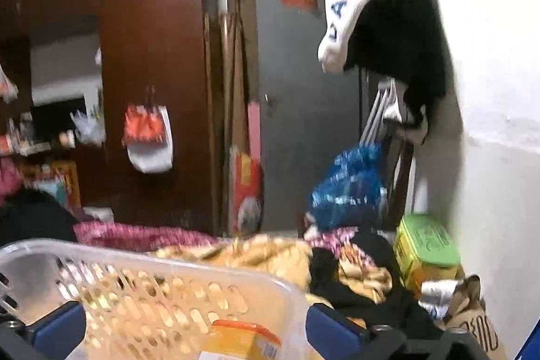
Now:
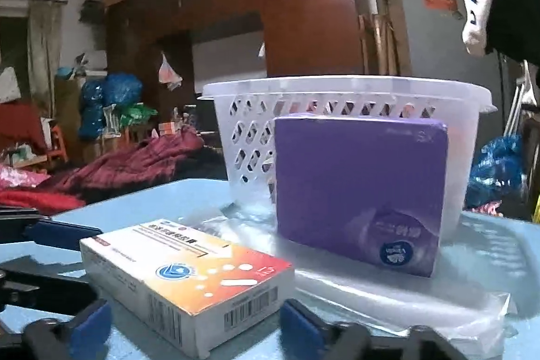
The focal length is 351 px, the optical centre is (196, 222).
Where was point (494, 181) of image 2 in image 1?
[348, 200]
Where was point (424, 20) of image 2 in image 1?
[277, 18]
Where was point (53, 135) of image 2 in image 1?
out of view
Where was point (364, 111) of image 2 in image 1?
out of view
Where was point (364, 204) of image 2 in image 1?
out of view
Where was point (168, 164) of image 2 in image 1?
out of view
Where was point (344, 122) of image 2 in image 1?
out of view
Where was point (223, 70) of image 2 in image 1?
[60, 76]
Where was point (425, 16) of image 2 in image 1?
[280, 14]
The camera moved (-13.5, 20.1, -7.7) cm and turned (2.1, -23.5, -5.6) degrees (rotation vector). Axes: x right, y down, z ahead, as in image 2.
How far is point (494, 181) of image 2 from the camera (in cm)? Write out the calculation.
In image 1: (348, 200)
Lens distortion: too large to triangulate
Estimated depth: about 104.7 cm
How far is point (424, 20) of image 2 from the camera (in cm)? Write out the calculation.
In image 1: (277, 18)
Lens distortion: too large to triangulate
Estimated depth: about 184.3 cm
